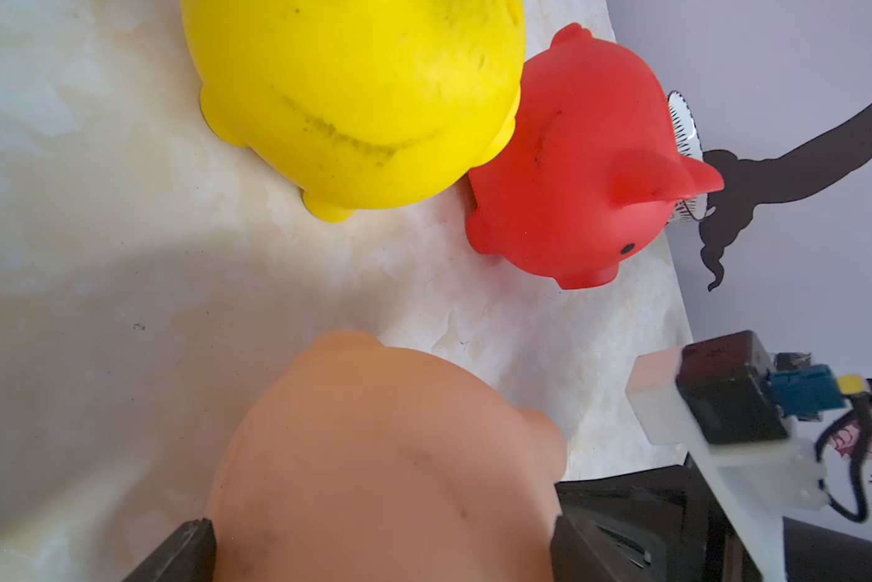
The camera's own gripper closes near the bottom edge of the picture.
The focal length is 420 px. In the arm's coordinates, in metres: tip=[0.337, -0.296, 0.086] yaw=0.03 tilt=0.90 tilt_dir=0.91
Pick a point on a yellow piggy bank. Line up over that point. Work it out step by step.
Yellow piggy bank: at (352, 76)
Going straight down, the gripper lands at: (377, 546)
Offset right in the picture ≈ -0.008 m
Offset up in the picture ≈ 0.108 m
Picture right, in the arm's axes = (cos(yaw), sin(yaw)) = (cos(0.03), sin(0.03)) = (1.000, 0.030)
Picture up, in the arm's axes = (-sin(yaw), cos(yaw)) = (-0.030, 1.000)
Move = offset right × picture right + offset up × picture up = -0.008 × (1.000, 0.030) + 0.108 × (-0.030, 1.000) = (-0.011, 0.108) m
New position = tip + move = (0.337, -0.296) + (-0.011, 0.108) = (0.326, -0.188) m
Length of the move = √((-0.011)² + 0.108²) = 0.109 m
Lined up before moving (within 0.02 m)? 0.109 ≥ 0.02, so no
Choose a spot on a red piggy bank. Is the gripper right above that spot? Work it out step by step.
Red piggy bank: at (570, 179)
Going straight down, the gripper lands at: (377, 546)
Offset right in the picture ≈ 0.124 m
Offset up in the picture ≈ 0.126 m
Picture right, in the arm's axes = (cos(yaw), sin(yaw)) = (cos(0.03), sin(0.03)) = (1.000, 0.030)
Picture up, in the arm's axes = (-sin(yaw), cos(yaw)) = (-0.030, 1.000)
Move = offset right × picture right + offset up × picture up = 0.124 × (1.000, 0.030) + 0.126 × (-0.030, 1.000) = (0.120, 0.130) m
New position = tip + move = (0.337, -0.296) + (0.120, 0.130) = (0.457, -0.166) m
Length of the move = √(0.120² + 0.130²) = 0.177 m
Lined up (within 0.02 m)? 0.177 ≥ 0.02, so no
